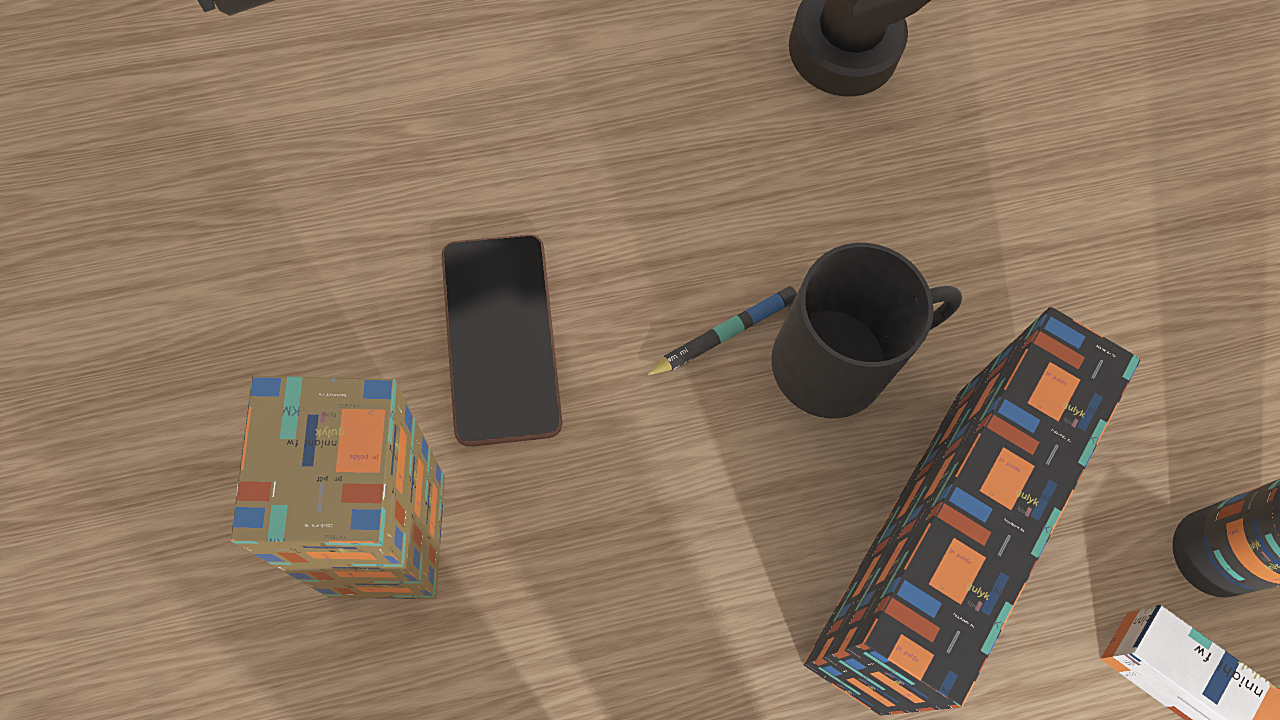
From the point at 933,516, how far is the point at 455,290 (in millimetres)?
369

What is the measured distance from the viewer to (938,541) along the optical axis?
57.6cm

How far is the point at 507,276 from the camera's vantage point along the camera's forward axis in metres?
0.781

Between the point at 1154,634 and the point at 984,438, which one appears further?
the point at 1154,634

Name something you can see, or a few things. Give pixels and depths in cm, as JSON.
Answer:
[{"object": "box", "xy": [973, 521], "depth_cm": 58.0}]

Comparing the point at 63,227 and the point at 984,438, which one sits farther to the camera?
the point at 63,227

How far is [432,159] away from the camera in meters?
0.818

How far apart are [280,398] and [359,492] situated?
0.204 ft

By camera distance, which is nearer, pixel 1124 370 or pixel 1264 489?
pixel 1124 370

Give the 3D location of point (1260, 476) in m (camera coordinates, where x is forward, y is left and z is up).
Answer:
(0.767, -0.433, -0.081)

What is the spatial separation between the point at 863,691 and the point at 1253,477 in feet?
1.087

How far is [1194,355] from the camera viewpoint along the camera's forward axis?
79.5 cm

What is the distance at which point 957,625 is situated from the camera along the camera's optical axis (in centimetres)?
56.2

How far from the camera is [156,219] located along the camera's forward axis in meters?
0.792

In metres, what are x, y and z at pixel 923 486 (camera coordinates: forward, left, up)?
(0.674, -0.173, -0.077)

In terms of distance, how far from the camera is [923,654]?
1.825 ft

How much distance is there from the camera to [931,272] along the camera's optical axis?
0.807 m

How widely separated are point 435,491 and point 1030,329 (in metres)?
0.375
